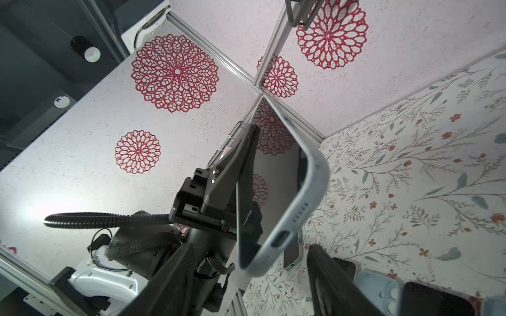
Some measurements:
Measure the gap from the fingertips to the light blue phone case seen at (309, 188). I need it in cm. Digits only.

5.2

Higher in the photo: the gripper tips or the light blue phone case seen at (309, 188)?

the light blue phone case seen at (309, 188)

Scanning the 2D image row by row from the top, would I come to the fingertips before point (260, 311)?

yes

